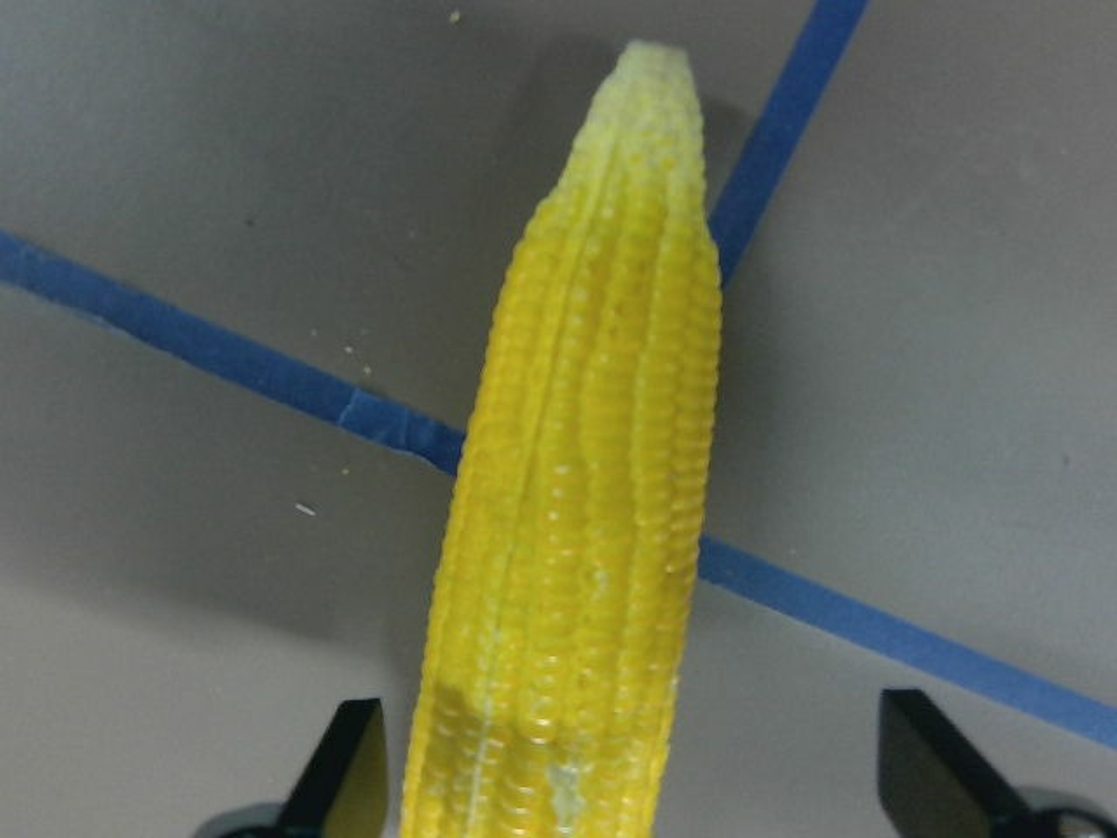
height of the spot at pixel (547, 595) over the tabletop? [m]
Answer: about 0.048m
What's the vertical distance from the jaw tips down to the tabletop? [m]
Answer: about 0.033m
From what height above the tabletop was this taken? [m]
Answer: about 0.178m
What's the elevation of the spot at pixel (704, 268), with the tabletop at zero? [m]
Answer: about 0.034m
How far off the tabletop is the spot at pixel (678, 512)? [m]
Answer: about 0.043m
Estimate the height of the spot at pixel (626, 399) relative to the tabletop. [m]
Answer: about 0.044m
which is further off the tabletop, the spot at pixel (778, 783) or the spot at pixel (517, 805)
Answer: the spot at pixel (517, 805)
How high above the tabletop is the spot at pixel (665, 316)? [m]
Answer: about 0.041m
